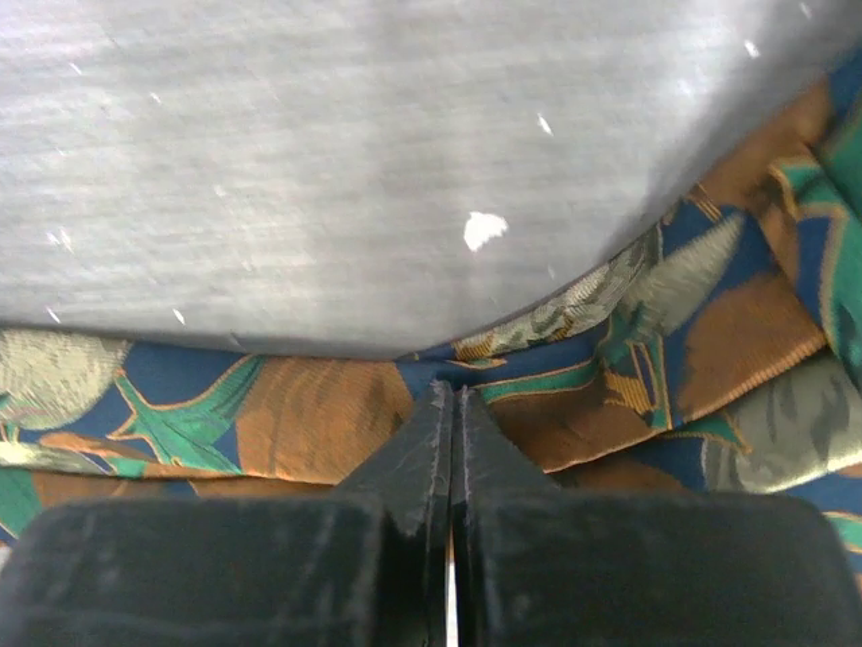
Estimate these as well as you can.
> Give the distance from the end effector fingertips to the fabric @ (795, 351). [m] No need to be exact. Leave out the unit.
0.08
